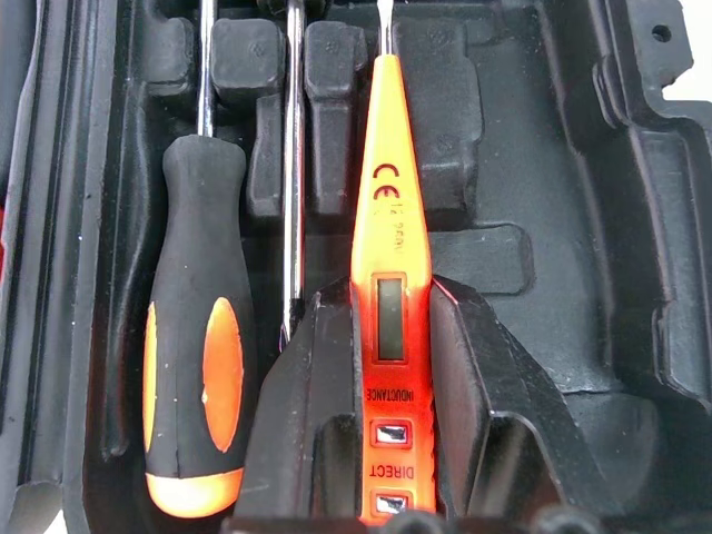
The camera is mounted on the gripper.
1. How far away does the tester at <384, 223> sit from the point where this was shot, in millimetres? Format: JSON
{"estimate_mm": 93}
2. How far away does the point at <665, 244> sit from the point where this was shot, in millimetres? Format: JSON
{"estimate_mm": 99}
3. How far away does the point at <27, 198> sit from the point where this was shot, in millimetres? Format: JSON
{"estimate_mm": 93}
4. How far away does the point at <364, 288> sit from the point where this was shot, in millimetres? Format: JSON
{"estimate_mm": 91}
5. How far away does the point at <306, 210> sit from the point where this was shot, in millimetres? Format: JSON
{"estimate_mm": 106}
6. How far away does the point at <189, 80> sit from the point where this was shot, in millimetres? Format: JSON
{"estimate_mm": 107}
